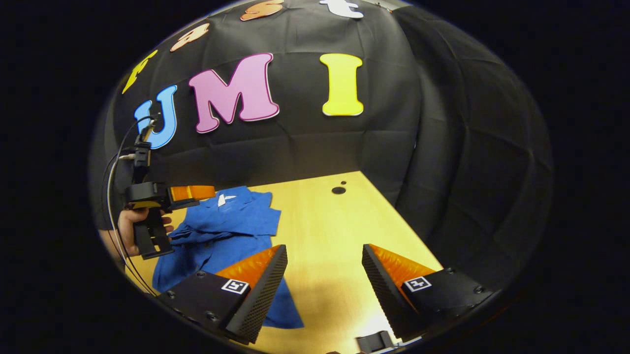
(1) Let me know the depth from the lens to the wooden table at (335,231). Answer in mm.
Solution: About 390 mm.
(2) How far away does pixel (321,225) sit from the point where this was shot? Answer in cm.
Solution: Depth: 41.7 cm.
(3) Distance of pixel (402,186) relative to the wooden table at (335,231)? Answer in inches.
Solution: Somewhere around 23.1 in.
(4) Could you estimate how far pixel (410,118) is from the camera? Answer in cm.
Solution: Depth: 58.1 cm.
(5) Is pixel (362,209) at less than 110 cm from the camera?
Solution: yes
